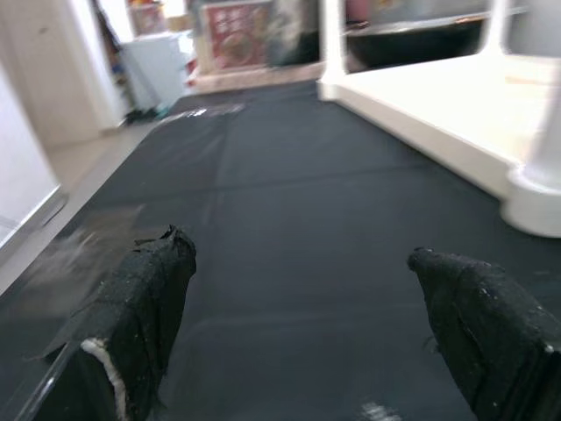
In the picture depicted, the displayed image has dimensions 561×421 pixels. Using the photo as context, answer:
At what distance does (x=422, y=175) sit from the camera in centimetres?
35.1

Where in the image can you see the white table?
(455, 114)

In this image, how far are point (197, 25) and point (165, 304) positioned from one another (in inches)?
46.01

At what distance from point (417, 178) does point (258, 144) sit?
0.742 feet

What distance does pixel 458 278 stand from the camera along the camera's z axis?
0.267ft

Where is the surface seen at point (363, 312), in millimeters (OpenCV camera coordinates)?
(46, 59, 205)

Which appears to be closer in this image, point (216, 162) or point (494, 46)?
point (216, 162)

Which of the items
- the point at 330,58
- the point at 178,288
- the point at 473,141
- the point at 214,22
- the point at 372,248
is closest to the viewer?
the point at 178,288

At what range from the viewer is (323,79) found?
2.195 feet

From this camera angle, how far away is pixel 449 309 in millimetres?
85

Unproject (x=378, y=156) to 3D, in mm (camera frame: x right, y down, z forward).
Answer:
(107, -60, 407)

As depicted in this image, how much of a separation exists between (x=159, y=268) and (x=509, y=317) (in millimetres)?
71

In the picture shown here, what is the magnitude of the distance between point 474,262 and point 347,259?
6.74 inches

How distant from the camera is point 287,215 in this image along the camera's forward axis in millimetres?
314

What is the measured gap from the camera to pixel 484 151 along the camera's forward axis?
32.9 cm

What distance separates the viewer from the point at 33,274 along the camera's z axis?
279 mm

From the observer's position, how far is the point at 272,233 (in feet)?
0.952

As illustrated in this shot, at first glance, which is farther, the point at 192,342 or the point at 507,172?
the point at 507,172
